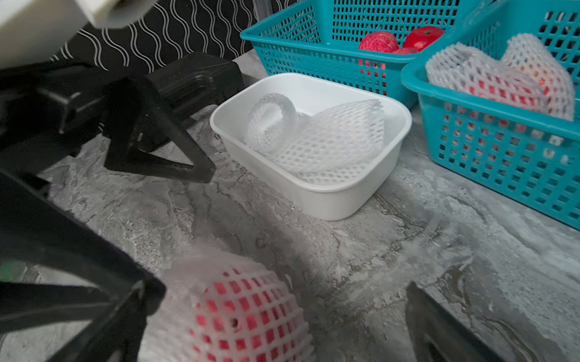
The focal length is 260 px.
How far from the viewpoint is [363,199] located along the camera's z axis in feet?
0.91

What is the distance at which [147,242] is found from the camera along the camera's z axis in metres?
0.31

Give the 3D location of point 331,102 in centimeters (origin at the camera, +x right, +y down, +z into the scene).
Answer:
(6.0, -11.1, 38.6)

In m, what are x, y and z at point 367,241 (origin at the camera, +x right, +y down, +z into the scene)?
(0.075, 0.054, 0.270)

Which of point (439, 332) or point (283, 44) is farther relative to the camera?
point (283, 44)

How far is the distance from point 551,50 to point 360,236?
0.33m

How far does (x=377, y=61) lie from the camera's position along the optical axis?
1.057ft

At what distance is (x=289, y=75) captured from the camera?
0.42 m

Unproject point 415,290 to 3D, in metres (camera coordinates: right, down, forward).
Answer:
(0.045, 0.036, 0.101)

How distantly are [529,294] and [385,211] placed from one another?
121 mm

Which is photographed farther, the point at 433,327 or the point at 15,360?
the point at 15,360

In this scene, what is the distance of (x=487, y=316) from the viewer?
0.21 meters

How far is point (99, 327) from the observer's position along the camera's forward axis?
74 mm

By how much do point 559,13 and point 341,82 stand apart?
260 millimetres

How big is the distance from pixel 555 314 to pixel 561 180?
3.66 inches

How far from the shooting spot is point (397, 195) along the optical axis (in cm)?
30.1

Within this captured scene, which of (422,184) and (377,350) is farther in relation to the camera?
(422,184)

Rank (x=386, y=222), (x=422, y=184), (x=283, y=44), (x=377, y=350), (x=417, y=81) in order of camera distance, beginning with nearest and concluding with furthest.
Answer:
(x=377, y=350), (x=417, y=81), (x=386, y=222), (x=422, y=184), (x=283, y=44)

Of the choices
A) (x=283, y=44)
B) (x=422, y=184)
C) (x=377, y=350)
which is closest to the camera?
(x=377, y=350)

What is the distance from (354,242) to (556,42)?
13.52 inches

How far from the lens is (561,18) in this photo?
314 mm

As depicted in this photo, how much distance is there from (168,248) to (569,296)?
1.177ft

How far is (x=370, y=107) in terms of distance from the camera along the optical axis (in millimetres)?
276
